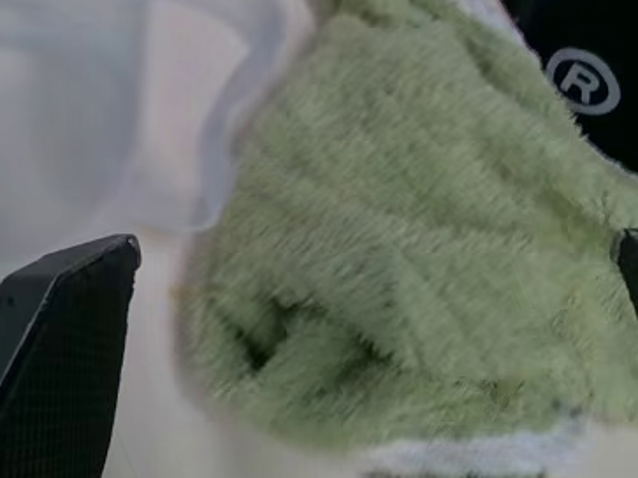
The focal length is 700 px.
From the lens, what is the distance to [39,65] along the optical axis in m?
0.202

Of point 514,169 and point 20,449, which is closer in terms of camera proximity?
point 20,449

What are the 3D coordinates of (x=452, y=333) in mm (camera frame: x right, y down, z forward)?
(29, 21, 156)

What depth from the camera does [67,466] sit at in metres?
0.071

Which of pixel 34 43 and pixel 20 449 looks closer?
pixel 20 449

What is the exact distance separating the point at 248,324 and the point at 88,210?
0.057 m

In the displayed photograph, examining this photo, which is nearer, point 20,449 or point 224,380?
point 20,449

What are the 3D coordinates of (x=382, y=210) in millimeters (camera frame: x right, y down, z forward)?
(15, -7, 164)

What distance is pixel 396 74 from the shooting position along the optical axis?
0.189m

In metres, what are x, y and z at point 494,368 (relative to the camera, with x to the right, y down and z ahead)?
(0.039, 0.029, 0.160)

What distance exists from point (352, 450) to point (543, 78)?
0.126m

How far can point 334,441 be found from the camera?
0.507 feet

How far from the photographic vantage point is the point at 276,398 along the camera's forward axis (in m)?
0.154

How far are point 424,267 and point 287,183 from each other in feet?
0.127

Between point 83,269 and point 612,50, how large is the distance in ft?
1.223

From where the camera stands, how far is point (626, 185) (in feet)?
0.651

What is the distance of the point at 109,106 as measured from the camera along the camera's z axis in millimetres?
201

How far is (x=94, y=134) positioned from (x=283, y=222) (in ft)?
0.228

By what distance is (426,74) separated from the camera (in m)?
0.187

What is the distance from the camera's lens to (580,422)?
0.553 feet

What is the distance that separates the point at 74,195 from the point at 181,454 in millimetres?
74
